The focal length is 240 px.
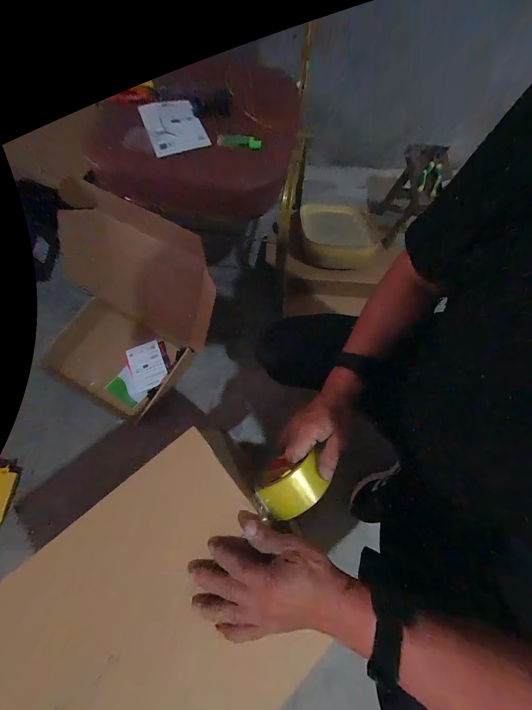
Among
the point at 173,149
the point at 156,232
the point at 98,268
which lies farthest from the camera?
the point at 98,268

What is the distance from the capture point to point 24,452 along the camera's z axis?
0.66m

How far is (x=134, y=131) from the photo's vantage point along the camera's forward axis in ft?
1.47

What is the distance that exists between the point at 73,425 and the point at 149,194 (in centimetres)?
64.0

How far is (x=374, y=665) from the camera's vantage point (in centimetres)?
23.5

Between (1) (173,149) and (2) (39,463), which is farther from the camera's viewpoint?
(2) (39,463)

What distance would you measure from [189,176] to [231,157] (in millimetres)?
89

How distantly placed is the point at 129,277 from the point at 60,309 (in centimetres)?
21.5

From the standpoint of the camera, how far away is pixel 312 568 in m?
0.26

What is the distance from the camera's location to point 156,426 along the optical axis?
2.411 ft

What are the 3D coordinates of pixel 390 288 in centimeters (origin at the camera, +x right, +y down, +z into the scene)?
(17.8, -9.5, 35.0)

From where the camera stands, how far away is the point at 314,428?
0.34m

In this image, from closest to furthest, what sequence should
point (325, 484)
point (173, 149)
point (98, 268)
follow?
point (325, 484), point (173, 149), point (98, 268)

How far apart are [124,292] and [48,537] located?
2.212 ft

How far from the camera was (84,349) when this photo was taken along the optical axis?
75.6 centimetres

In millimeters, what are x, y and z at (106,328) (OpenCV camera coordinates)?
(-498, -83, 762)

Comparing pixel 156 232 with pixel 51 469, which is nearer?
pixel 156 232

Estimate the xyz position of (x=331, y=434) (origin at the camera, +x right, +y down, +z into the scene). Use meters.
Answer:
(0.089, 0.109, 0.334)

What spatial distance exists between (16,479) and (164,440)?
1.240ft

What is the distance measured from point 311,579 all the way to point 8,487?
2.739 feet

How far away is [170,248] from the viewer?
0.62 metres

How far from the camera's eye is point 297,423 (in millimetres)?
347

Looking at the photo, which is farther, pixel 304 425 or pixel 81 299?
pixel 81 299
